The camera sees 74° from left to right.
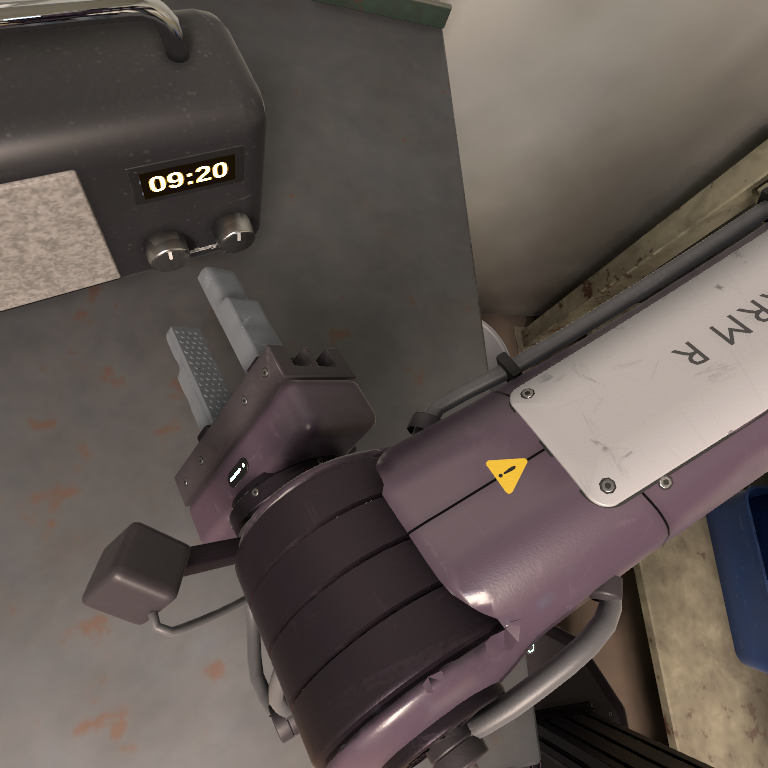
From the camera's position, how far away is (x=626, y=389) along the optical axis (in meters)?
0.147

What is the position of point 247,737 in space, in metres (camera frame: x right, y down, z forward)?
(-0.086, 0.222, 0.320)

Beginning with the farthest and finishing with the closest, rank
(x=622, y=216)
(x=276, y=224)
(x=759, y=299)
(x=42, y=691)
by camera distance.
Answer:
(x=622, y=216), (x=276, y=224), (x=42, y=691), (x=759, y=299)

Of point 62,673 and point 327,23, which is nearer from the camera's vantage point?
point 62,673

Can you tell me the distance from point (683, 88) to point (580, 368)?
2.538 ft

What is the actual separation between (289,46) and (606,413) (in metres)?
0.515

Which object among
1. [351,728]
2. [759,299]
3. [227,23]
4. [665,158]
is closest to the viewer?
[351,728]

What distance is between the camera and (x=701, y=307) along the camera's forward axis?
153 millimetres

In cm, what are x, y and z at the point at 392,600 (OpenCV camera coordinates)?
(0.2, 5.6, 13.2)

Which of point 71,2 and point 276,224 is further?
point 276,224

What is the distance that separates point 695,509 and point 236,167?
11.68 inches

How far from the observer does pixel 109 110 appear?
0.839 ft

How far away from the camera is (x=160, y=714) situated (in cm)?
31.2

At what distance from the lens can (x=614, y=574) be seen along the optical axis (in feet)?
0.469

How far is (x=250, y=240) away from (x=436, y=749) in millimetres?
322

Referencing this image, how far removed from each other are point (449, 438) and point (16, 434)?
12.59 inches

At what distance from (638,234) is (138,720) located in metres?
1.134

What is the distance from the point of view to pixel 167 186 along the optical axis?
298 mm

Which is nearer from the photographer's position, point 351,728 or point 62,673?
point 351,728

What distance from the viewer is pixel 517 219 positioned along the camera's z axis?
0.979 metres

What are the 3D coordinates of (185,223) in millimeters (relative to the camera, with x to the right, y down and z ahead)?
(-132, -107, 339)

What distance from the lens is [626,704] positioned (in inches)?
45.88

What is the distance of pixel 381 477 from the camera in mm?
155
